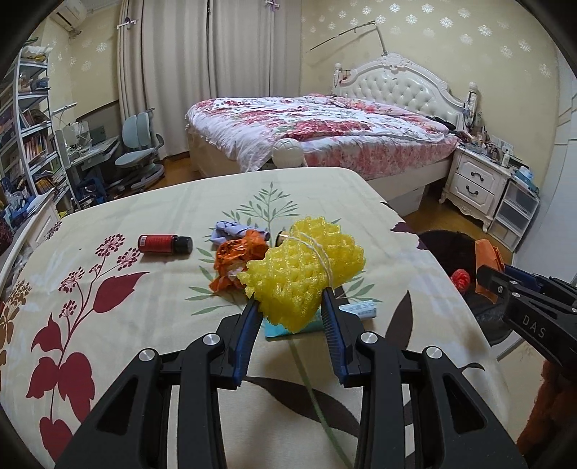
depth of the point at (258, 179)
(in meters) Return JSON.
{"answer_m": 0.39}
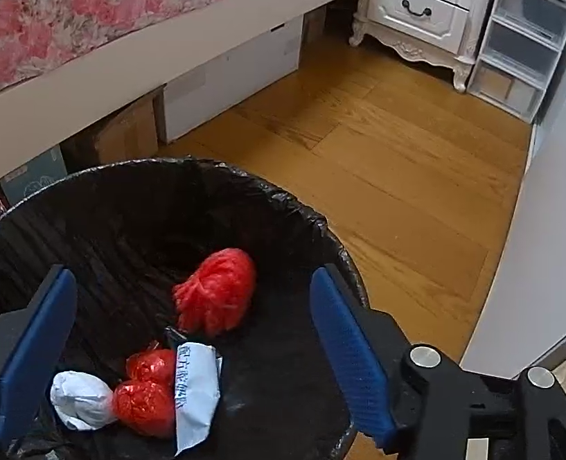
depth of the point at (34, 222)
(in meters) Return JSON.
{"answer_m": 0.28}
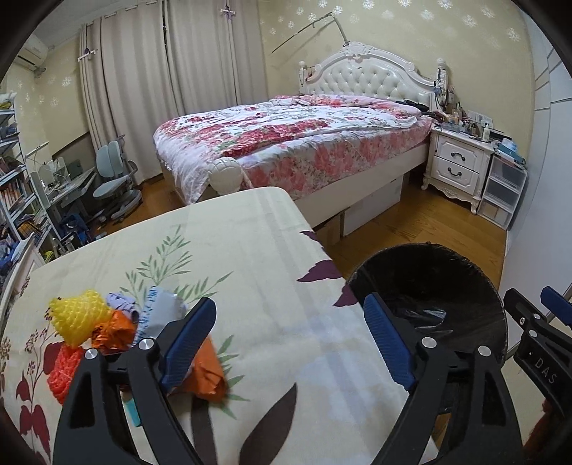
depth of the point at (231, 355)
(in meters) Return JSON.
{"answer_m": 0.16}
